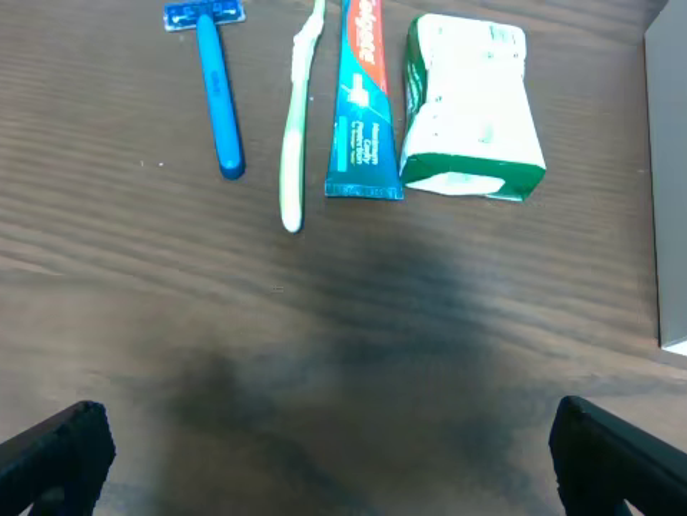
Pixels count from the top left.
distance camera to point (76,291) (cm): 18
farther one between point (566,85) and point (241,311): point (566,85)
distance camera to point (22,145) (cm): 21
